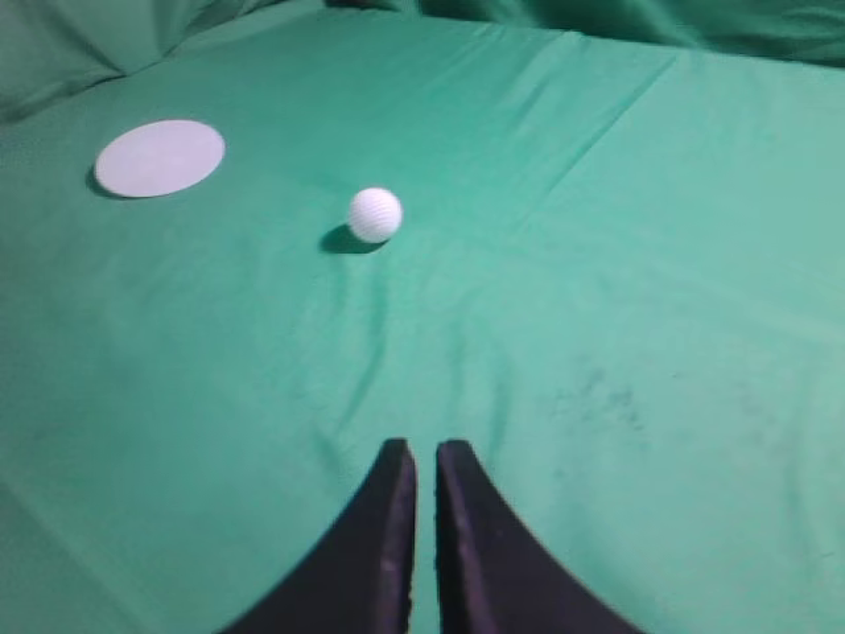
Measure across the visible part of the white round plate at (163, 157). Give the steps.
True size ≈ 12.3 cm
Opposite edges: (97, 179), (222, 137)
Size in pixels = √((222 − 97)² + (179 − 137)²) = 132 px
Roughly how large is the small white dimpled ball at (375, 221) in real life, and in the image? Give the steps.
True size ≈ 4.1 cm
Opposite edges: (375, 188), (375, 242)
Size in pixels = 242 − 188 = 54 px
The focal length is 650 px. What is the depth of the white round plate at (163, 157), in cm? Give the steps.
Distance from the camera = focal length × true size ÷ size in pixels = 650 × 12.3 ÷ 132 = 60.6 cm
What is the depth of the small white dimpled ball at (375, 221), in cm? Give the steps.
Distance from the camera = focal length × true size ÷ size in pixels = 650 × 4.1 ÷ 54 = 49.4 cm
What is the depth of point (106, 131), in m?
0.725
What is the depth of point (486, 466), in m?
0.343
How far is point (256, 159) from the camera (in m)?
0.631
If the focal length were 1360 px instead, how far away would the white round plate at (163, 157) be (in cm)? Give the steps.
Distance from the camera = focal length × true size ÷ size in pixels = 1360 × 12.3 ÷ 132 = 126.7 cm
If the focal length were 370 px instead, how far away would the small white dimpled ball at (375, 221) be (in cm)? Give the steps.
Distance from the camera = focal length × true size ÷ size in pixels = 370 × 4.1 ÷ 54 = 28.1 cm
